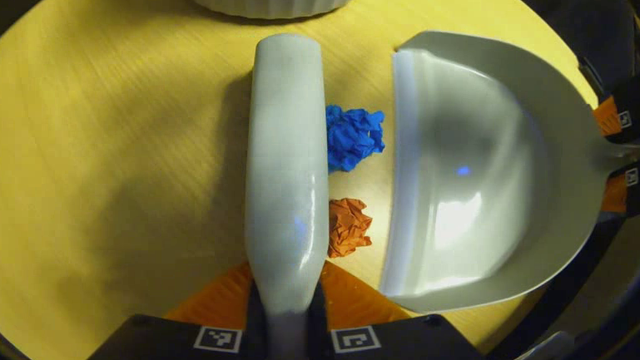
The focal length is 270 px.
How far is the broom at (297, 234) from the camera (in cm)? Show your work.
Physical size ≈ 3.4 cm
Edge pixels: (244, 234), (327, 235)
Size in pixels = √((327 - 244)² + (235 - 234)²) = 83 px
Depth = focal length × physical size / size in pixels = 270 × 3.4 / 83 = 11.1 cm
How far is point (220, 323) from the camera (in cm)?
7.8
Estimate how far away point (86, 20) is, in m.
0.171
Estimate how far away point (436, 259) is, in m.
0.144
